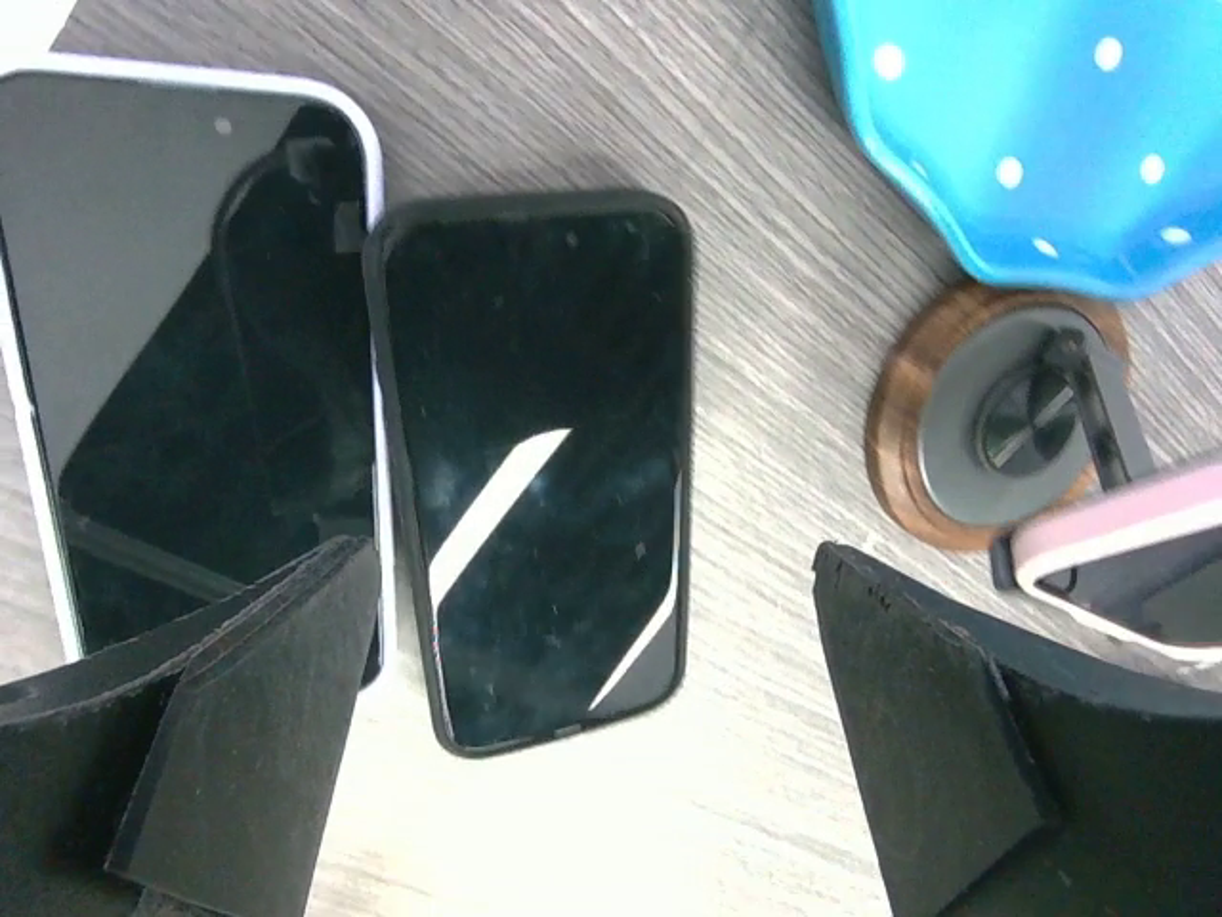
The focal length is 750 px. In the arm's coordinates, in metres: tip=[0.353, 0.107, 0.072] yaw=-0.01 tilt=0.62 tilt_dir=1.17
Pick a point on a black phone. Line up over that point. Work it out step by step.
Black phone: at (537, 488)
Going straight down, the gripper lands at: (548, 478)
Gap right in the picture ≈ -0.002 m
Gap up in the picture ≈ -0.002 m
Picture right, in the arm's axes = (cos(yaw), sin(yaw)) = (cos(-0.01), sin(-0.01)) = (1.000, -0.010)
Picture up, in the arm's axes = (-sin(yaw), cos(yaw)) = (0.010, 1.000)
Move = gap right × picture right + gap up × picture up = -0.002 × (1.000, -0.010) + (-0.002) × (0.010, 1.000) = (-0.002, -0.002) m
New position = tip + move = (0.353, 0.107) + (-0.002, -0.002) = (0.351, 0.105) m
Length of the move = √((-0.002)² + (-0.002)²) = 0.003 m
Already lined up (within 0.02 m)? 0.003 < 0.02, so yes
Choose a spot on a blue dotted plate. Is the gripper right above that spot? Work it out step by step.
Blue dotted plate: at (1012, 134)
Going straight down, the gripper lands at: (548, 478)
Gap right in the picture ≈ 0.125 m
Gap up in the picture ≈ 0.086 m
Picture right, in the arm's axes = (cos(yaw), sin(yaw)) = (cos(-0.01), sin(-0.01)) = (1.000, -0.010)
Picture up, in the arm's axes = (-sin(yaw), cos(yaw)) = (0.010, 1.000)
Move = gap right × picture right + gap up × picture up = 0.125 × (1.000, -0.010) + 0.086 × (0.010, 1.000) = (0.126, 0.085) m
New position = tip + move = (0.353, 0.107) + (0.126, 0.085) = (0.479, 0.192) m
Length of the move = √(0.126² + 0.085²) = 0.152 m
Lined up (within 0.02 m)? 0.152 ≥ 0.02, so no
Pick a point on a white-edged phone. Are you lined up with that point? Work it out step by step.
White-edged phone: at (174, 344)
Going straight down, the gripper lands at: (548, 478)
Gap right in the picture ≈ -0.080 m
Gap up in the picture ≈ 0.038 m
Picture right, in the arm's axes = (cos(yaw), sin(yaw)) = (cos(-0.01), sin(-0.01)) = (1.000, -0.010)
Picture up, in the arm's axes = (-sin(yaw), cos(yaw)) = (0.010, 1.000)
Move = gap right × picture right + gap up × picture up = -0.080 × (1.000, -0.010) + 0.038 × (0.010, 1.000) = (-0.080, 0.039) m
New position = tip + move = (0.353, 0.107) + (-0.080, 0.039) = (0.273, 0.146) m
Length of the move = √((-0.080)² + 0.039²) = 0.089 m
Lined up (within 0.02 m)? 0.089 ≥ 0.02, so no
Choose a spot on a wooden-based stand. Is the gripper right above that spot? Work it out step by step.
Wooden-based stand: at (955, 449)
Going straight down, the gripper lands at: (548, 478)
Gap right in the picture ≈ 0.125 m
Gap up in the picture ≈ -0.002 m
Picture right, in the arm's axes = (cos(yaw), sin(yaw)) = (cos(-0.01), sin(-0.01)) = (1.000, -0.010)
Picture up, in the arm's axes = (-sin(yaw), cos(yaw)) = (0.010, 1.000)
Move = gap right × picture right + gap up × picture up = 0.125 × (1.000, -0.010) + (-0.002) × (0.010, 1.000) = (0.125, -0.003) m
New position = tip + move = (0.353, 0.107) + (0.125, -0.003) = (0.478, 0.104) m
Length of the move = √(0.125² + (-0.003)²) = 0.125 m
Lined up (within 0.02 m)? 0.125 ≥ 0.02, so no
